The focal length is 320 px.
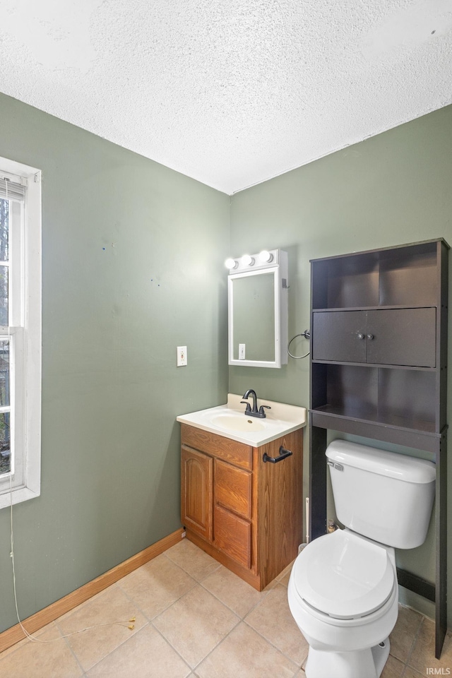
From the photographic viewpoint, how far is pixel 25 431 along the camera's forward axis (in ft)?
4.80

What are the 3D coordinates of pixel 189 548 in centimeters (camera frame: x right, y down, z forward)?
(-23, 132, 203)

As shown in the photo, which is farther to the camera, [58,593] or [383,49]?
[58,593]

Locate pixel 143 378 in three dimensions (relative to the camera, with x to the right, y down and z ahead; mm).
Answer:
(-487, 234, 1885)

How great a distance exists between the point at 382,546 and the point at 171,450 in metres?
1.24

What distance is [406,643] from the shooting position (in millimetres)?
1393

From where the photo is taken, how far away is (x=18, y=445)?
4.81ft

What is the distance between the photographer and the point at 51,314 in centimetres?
152

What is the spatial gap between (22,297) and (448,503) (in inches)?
85.6

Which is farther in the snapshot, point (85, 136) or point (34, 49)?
point (85, 136)

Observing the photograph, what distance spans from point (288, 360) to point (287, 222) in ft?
2.91

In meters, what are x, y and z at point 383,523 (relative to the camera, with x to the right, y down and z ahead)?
(0.73, 0.86, 1.49)

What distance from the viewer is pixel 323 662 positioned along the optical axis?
122 centimetres

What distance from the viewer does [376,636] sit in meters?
1.09

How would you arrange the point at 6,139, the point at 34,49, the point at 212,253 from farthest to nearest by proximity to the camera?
the point at 212,253 > the point at 6,139 > the point at 34,49

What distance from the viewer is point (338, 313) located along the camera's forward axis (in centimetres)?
159

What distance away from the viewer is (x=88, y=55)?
3.98ft

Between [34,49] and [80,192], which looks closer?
[34,49]

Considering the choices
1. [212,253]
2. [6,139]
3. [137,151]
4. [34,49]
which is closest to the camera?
[34,49]

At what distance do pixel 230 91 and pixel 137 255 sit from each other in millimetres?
918

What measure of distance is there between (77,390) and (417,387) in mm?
1671

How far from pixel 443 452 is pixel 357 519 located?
53 cm

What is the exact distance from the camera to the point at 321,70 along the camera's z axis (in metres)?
1.28
